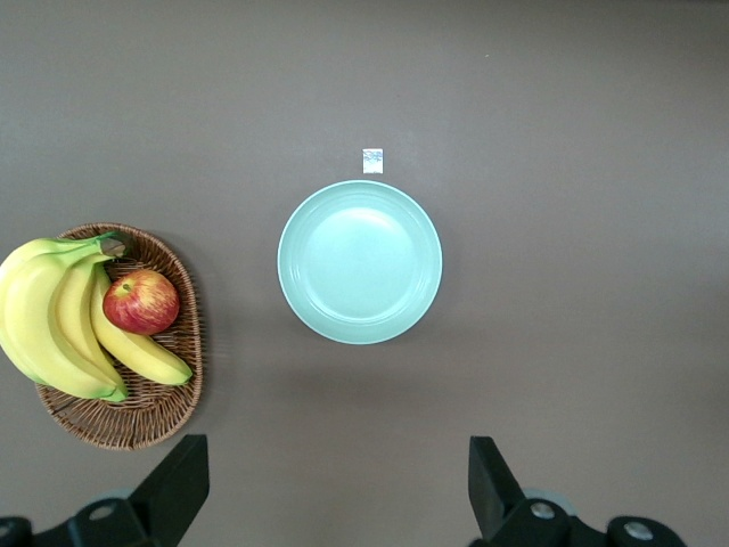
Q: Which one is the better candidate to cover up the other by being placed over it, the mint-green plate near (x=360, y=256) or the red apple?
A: the mint-green plate
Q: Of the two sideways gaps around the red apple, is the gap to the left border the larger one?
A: no
